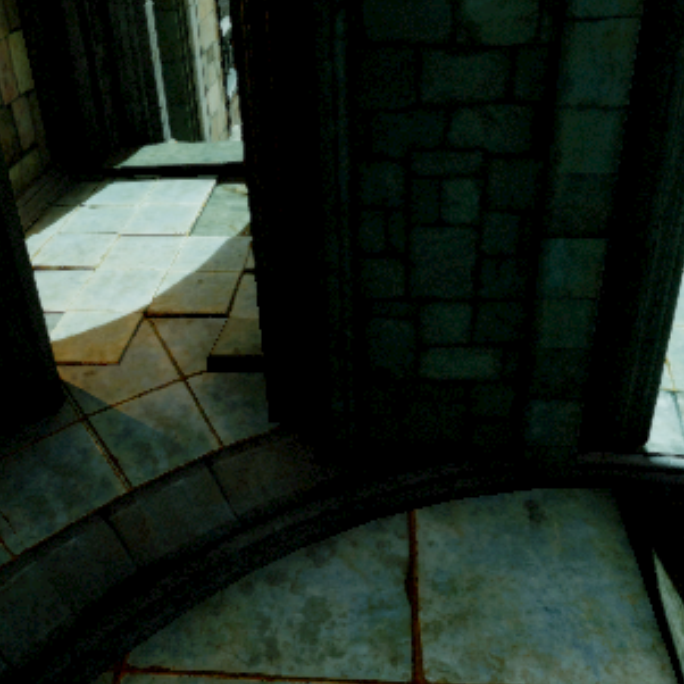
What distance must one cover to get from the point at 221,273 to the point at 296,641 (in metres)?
3.99

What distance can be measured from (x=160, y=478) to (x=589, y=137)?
3679mm

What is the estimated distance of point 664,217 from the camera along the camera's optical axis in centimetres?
437

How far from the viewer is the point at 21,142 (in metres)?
8.74

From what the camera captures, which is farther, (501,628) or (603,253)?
(501,628)

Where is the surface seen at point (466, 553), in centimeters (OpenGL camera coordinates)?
(78, -127, -492)

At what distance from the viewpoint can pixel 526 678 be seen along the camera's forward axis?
14.1ft

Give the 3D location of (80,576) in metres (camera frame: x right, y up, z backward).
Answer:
(-1.61, -1.38, -4.78)

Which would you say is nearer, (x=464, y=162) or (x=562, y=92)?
(x=562, y=92)

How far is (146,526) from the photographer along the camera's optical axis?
5065 mm

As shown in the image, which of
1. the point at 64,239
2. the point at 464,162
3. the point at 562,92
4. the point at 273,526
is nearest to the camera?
the point at 562,92

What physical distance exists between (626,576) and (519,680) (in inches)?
38.9

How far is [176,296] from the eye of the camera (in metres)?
7.20

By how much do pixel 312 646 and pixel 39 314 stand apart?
9.92 feet

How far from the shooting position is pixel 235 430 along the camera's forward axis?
5750 millimetres

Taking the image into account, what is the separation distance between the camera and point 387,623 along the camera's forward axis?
4.56 m

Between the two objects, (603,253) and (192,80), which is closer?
(603,253)

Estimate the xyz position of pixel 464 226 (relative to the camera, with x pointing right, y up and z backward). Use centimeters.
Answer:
(71, 70, -423)

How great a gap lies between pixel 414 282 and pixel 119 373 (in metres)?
3.06

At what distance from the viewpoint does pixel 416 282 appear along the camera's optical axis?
447 cm

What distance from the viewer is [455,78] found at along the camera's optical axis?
3.70 metres

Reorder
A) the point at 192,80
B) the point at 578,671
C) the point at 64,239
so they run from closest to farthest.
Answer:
the point at 578,671 < the point at 64,239 < the point at 192,80

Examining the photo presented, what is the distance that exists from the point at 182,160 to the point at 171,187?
1.98 feet
